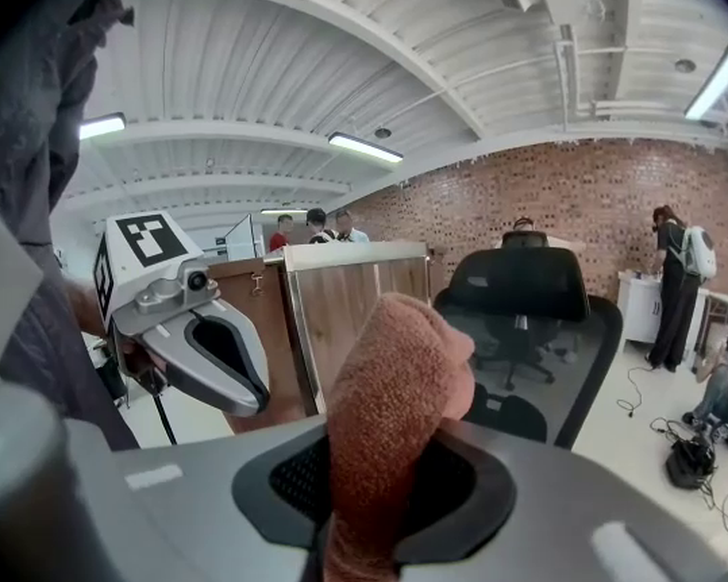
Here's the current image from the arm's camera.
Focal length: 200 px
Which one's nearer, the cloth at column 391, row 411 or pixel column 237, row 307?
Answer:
Should be the cloth at column 391, row 411.
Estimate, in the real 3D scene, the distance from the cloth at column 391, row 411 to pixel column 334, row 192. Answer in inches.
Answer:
Around 203.7in, point to point.
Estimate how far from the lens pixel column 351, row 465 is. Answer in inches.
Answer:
It's 2.5in away.
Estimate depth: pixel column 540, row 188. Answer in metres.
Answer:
Around 1.962m.
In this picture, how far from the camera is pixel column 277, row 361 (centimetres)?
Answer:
It's roughly 61.7cm from the lens.
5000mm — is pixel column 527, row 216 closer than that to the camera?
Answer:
Yes.
